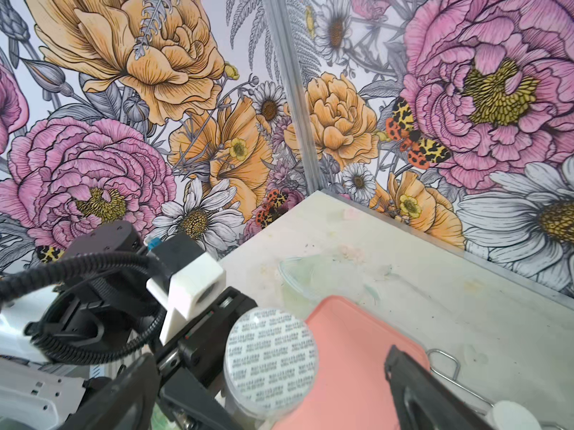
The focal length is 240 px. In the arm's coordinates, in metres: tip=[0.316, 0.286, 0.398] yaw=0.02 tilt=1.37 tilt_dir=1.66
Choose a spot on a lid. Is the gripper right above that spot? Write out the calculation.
Lid: pixel (270, 357)
Going straight down, the gripper lands at: (301, 401)
Error right in the picture ≈ -0.013 m
Error up in the picture ≈ 0.016 m
Picture right, in the arm's axes = (cos(yaw), sin(yaw)) = (cos(0.02), sin(0.02)) = (1.000, 0.020)
Picture up, in the arm's axes = (-sin(yaw), cos(yaw)) = (-0.020, 1.000)
Move = error right * picture right + error up * picture up = -0.013 * (1.000, 0.020) + 0.016 * (-0.020, 1.000) = (-0.013, 0.016) m
New position = tip + move = (0.316, 0.286) + (-0.013, 0.016) = (0.303, 0.302) m
Length of the move = sqrt((-0.013)^2 + 0.016^2) = 0.021 m
Lined up (within 0.02 m)? 0.021 >= 0.02, so no
